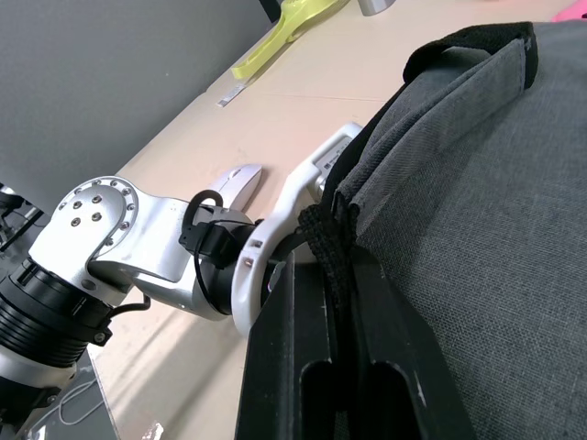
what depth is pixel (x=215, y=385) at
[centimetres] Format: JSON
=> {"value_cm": 22}
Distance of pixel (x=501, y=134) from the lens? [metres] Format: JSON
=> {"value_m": 0.13}
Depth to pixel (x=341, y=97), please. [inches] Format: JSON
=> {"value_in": 16}
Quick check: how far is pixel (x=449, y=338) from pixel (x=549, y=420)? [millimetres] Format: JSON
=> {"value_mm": 24}
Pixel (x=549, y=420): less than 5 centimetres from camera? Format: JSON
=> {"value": false}
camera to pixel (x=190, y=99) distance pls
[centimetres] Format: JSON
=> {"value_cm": 74}
